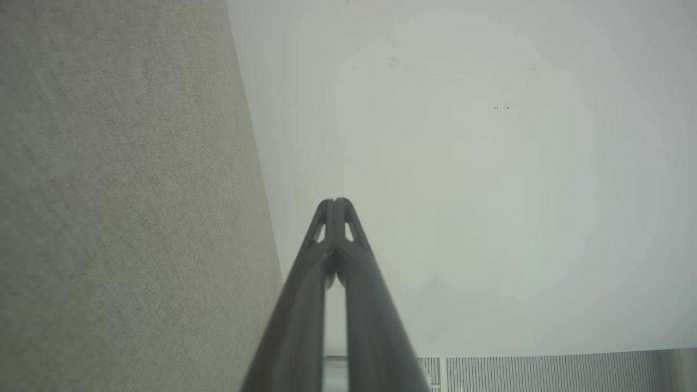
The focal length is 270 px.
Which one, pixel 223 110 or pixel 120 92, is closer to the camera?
pixel 120 92

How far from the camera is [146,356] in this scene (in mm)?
178

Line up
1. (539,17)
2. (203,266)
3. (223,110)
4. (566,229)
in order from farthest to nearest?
(566,229) > (539,17) > (223,110) > (203,266)

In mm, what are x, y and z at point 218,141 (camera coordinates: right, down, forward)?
(-131, -48, 272)

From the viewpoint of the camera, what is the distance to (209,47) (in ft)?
0.856

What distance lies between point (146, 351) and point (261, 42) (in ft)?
1.733

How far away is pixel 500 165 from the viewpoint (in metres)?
0.638

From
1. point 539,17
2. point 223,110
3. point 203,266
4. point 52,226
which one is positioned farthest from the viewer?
point 539,17

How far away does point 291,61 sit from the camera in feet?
1.763

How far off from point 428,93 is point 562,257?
24.66 inches

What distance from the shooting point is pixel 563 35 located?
0.492m

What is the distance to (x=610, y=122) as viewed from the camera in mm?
567

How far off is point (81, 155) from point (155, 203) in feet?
0.193

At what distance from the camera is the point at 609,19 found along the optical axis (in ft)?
1.543

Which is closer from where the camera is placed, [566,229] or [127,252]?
[127,252]

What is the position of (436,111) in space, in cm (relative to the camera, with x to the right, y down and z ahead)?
(20.2, -17.0, 59.1)

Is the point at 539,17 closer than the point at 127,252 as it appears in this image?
No

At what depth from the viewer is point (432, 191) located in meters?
0.672

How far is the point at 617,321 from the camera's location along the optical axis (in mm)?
869

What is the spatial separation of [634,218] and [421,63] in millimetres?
717

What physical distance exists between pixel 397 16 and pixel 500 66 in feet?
0.764

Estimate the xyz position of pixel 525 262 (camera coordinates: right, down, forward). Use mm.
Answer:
(522, 218, 758)

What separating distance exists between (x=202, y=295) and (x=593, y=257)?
100.0cm
